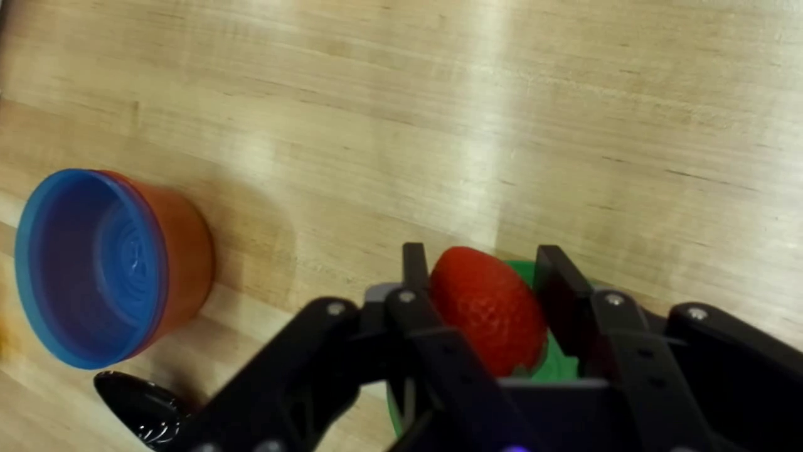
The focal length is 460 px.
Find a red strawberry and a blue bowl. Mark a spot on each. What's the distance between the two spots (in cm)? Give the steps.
Red strawberry: at (483, 299), depth: about 14.7 cm
Blue bowl: at (90, 259), depth: about 32.2 cm
Gap in the image plane: about 24.4 cm
Depth gap = 32.2 - 14.7 = 17.5 cm
Distance = sqrt(gap in the image plane^2 + depth gap^2) = sqrt(24.4^2 + 17.5^2) = 30.0 cm
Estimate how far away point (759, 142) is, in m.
0.199
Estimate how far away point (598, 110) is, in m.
0.221
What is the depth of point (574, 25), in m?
0.223
